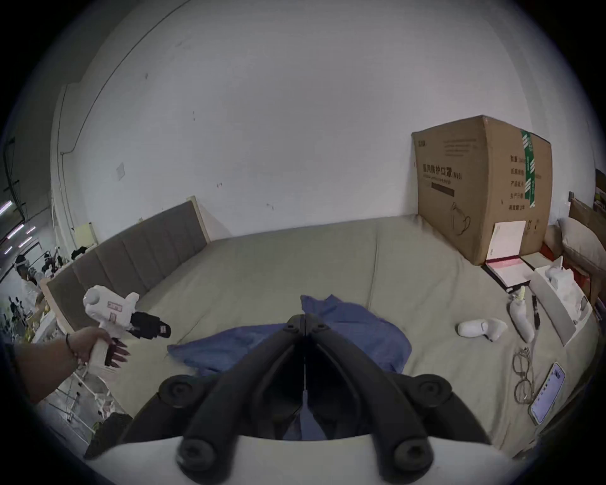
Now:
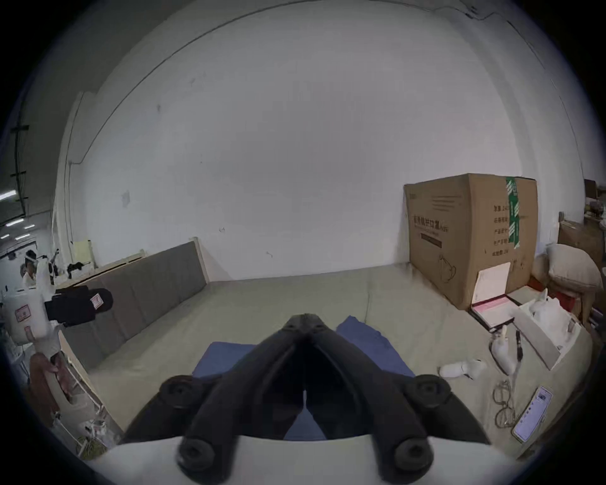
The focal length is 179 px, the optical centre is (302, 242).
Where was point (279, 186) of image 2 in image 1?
[277, 134]
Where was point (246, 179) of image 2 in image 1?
[242, 130]
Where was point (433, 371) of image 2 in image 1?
[450, 330]
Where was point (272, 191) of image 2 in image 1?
[270, 139]
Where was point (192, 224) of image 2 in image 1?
[188, 184]
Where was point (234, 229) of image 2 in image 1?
[232, 183]
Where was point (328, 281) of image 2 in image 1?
[333, 232]
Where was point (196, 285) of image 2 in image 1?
[196, 246]
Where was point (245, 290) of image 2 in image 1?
[245, 245]
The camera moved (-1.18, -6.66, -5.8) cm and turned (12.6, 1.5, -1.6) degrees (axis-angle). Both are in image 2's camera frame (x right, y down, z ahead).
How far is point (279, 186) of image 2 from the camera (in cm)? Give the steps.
Match in image 1: (277, 134)
Lens distortion: too large to triangulate
Depth ≈ 109.1 cm
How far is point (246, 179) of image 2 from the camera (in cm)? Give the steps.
Match in image 1: (242, 130)
Lens distortion: too large to triangulate
Depth ≈ 111.2 cm
